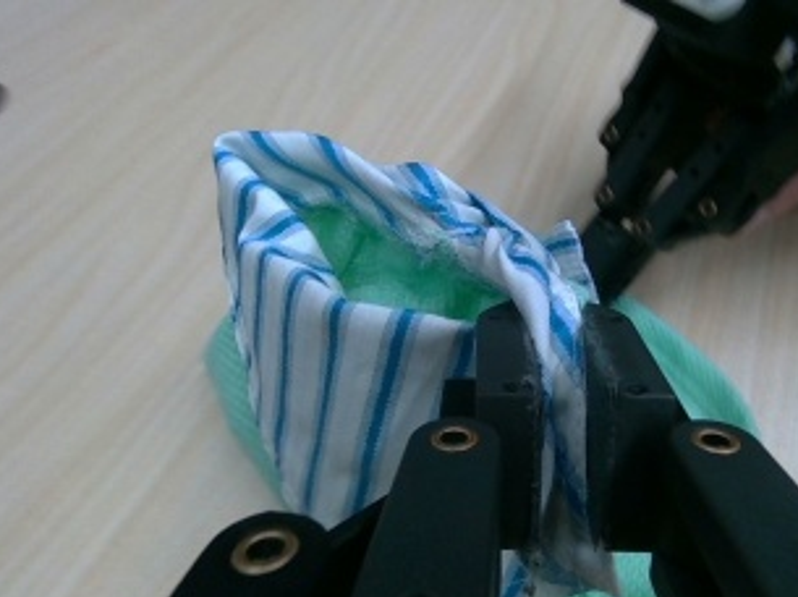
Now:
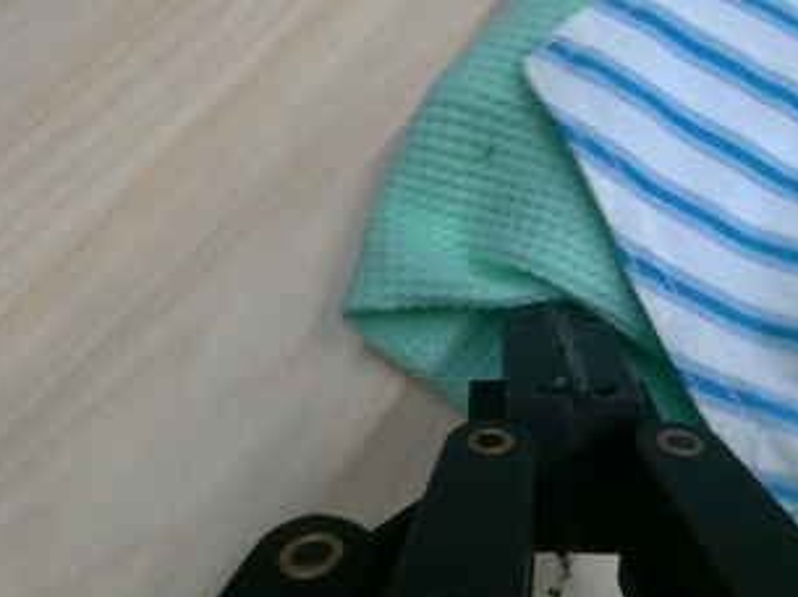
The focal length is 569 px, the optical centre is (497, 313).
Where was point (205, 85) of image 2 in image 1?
[124, 497]
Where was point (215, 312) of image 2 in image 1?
out of view
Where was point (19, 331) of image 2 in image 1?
out of view
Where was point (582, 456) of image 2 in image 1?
moved
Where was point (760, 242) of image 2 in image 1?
hidden
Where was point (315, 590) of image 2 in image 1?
on the gripper
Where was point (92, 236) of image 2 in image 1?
out of view
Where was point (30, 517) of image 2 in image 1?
out of view
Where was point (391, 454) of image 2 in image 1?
out of view
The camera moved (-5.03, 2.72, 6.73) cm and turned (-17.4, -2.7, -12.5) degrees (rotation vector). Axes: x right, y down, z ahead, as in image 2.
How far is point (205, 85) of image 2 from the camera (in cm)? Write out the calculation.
Match in image 1: (124, 497)
Lens distortion: small
Without the rotation = (124, 497) rotated by (17.4, 2.7, 12.5) degrees = (160, 241)
Shift in y = 241 - 85 = 156 px
Pixels from centre = 241 - 313 = -72 px
Depth = (focal length * move down - pixels from centre * move ahead) / shift = (569 * 2.72 - (-72) * 6.73) / 156 = (1547.68 - (-484.56)) / 156 = 2032.24 / 156 = 13.0 cm
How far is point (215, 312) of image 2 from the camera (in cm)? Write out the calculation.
Match in image 1: out of view, so can't triangulate
Depth by eye: about 11.2 cm
